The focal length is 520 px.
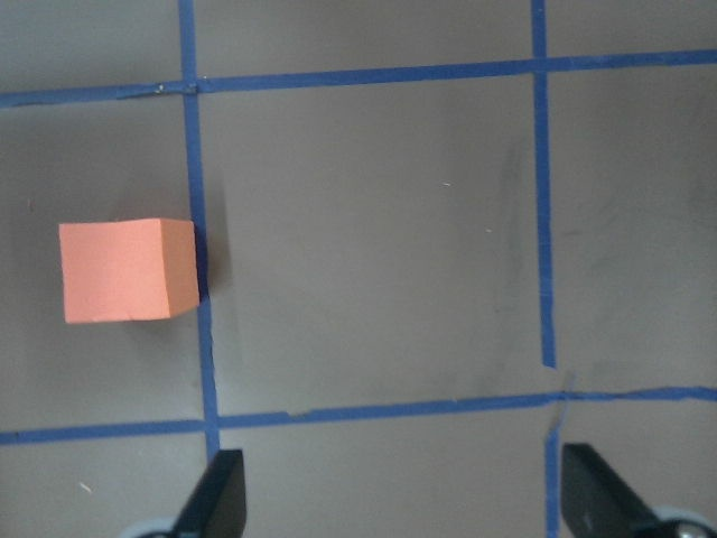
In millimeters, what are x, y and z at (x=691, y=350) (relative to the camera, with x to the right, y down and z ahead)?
(240, 62, 379)

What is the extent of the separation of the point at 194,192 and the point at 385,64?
160mm

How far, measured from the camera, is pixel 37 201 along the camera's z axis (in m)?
0.355

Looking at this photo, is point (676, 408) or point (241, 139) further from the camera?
point (676, 408)

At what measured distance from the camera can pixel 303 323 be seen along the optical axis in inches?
14.55

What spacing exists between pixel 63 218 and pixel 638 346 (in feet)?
1.375

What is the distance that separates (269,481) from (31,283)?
0.219 m

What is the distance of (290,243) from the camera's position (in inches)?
14.38

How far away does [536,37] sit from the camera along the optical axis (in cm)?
35.9

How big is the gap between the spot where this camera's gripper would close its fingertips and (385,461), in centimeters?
23.4

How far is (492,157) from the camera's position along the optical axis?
365 millimetres

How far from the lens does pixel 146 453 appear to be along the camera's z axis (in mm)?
372

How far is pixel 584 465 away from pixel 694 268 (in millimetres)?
309

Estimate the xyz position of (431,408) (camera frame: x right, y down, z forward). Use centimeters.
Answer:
(4.8, 10.4, 37.6)

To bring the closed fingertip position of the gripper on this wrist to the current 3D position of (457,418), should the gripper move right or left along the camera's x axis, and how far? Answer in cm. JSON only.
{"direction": "right", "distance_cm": 5.6}

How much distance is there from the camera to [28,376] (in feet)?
1.196

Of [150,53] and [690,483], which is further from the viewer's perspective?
[690,483]

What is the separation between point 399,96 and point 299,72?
0.232 ft

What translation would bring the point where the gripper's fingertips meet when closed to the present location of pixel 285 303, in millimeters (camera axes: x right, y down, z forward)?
(-68, -33, 209)

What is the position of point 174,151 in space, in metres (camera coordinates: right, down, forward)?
(-0.132, -0.078, 0.357)

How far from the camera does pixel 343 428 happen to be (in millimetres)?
375

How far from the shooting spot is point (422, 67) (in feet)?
1.176

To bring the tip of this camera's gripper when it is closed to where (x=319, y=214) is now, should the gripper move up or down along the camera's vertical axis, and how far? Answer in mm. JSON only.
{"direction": "up", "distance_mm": 96}

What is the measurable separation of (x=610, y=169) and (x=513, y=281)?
10.5 cm

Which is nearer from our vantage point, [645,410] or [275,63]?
[275,63]
